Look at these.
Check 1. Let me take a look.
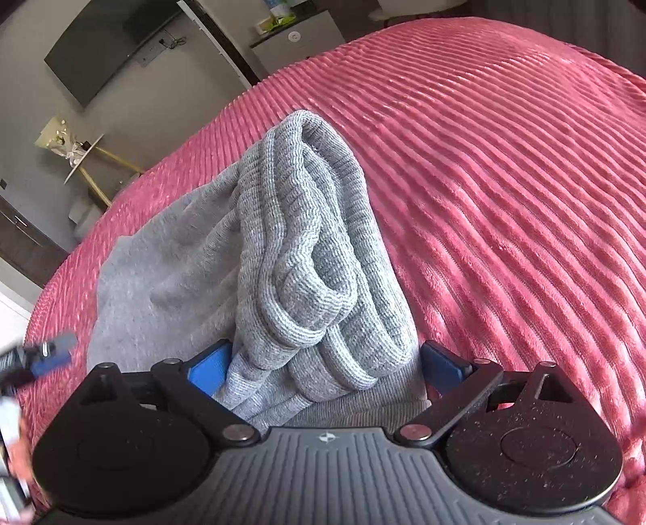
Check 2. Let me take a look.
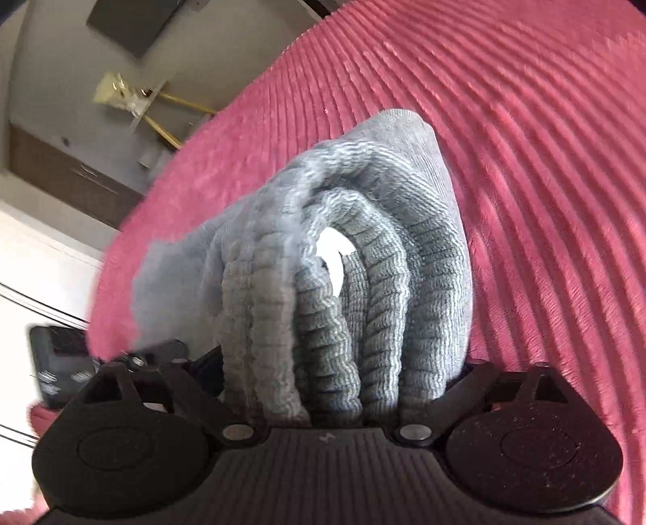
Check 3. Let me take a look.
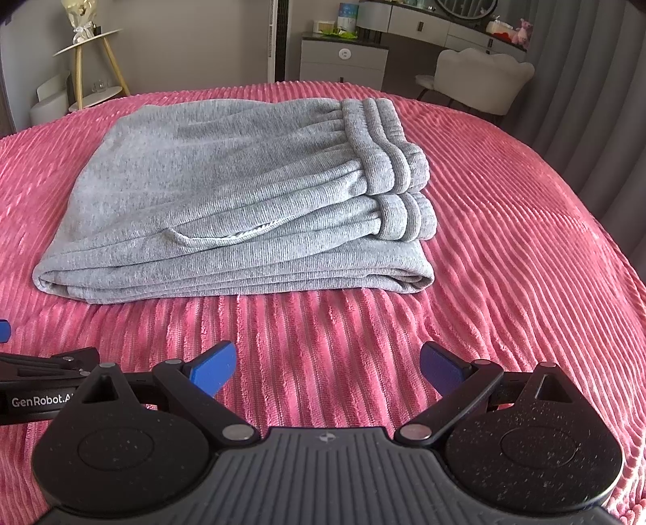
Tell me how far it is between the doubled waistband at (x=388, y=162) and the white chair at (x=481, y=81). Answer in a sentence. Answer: I get 127.0 cm.
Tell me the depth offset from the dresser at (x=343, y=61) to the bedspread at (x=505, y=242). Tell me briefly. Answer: -89.1 cm, approximately.
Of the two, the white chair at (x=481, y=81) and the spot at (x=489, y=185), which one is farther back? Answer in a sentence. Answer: The white chair at (x=481, y=81) is further.
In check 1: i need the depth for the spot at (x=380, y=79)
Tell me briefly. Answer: Close to 32.3 cm.
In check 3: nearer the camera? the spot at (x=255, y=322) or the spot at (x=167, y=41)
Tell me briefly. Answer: Going with the spot at (x=255, y=322).
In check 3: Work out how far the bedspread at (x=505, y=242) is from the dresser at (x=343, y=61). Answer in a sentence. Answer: It's about 130.6 cm.
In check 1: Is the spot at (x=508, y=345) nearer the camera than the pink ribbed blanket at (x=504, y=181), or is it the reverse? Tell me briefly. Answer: The spot at (x=508, y=345), it seems.
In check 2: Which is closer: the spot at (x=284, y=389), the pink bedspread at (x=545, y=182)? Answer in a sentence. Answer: The closer one is the spot at (x=284, y=389).
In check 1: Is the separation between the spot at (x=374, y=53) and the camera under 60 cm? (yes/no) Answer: yes
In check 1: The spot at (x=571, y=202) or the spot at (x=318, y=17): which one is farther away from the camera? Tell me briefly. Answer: The spot at (x=318, y=17).
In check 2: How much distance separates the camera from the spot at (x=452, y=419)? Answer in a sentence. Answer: The camera is 6.2 cm from the spot at (x=452, y=419).
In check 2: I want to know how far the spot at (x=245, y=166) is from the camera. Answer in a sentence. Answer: I'd say 32.4 cm.
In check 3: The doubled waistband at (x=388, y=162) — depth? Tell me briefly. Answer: 19.9 cm from the camera.
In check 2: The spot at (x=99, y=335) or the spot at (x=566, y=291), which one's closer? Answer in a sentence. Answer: The nearer one is the spot at (x=566, y=291).
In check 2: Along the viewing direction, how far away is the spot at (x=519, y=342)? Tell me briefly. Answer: Somewhere near 10.5 cm.
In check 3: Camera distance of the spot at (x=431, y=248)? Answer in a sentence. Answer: It's about 24.3 cm away.
